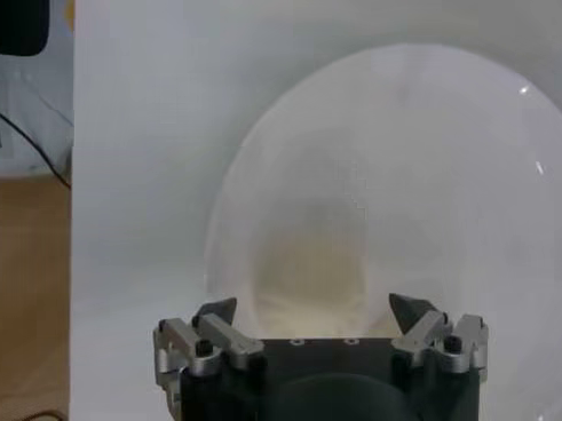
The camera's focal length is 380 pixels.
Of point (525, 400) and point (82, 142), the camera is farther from point (525, 400).
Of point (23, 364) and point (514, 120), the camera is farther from point (23, 364).
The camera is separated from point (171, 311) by 26 centimeters.
